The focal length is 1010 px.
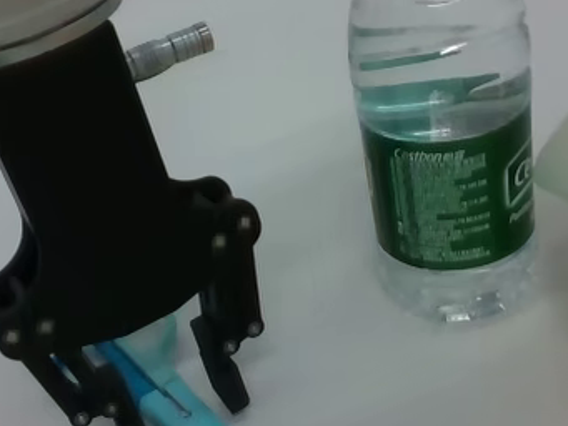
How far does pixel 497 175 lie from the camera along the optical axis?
1.109 feet

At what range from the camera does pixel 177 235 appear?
0.947ft

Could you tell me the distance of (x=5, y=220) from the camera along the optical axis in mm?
496

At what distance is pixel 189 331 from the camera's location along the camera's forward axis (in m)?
0.399

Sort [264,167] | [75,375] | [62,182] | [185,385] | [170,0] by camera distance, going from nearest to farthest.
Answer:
[62,182] → [75,375] → [185,385] → [264,167] → [170,0]

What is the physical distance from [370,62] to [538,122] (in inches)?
7.19

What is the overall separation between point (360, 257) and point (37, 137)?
197mm

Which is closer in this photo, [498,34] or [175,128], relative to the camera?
[498,34]

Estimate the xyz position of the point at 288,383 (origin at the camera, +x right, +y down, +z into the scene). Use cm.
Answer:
(0.2, 6.2, 36.5)

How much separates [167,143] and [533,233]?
22.8 centimetres

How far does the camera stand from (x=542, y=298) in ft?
1.250

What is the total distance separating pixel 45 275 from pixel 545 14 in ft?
1.300

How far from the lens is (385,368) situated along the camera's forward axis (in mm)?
363

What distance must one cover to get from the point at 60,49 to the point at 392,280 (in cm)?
18.0

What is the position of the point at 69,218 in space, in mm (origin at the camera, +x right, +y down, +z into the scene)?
(-58, 2, 269)

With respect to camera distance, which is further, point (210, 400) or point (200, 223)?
point (210, 400)

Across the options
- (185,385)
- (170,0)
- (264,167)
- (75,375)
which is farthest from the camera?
(170,0)

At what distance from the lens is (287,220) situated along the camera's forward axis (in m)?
0.454

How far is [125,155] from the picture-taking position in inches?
10.51

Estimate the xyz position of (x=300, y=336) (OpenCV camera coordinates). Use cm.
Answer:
(0.6, 4.8, 38.5)

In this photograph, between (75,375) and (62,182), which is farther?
(75,375)

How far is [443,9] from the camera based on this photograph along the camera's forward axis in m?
0.314

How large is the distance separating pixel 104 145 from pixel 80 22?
0.038 meters
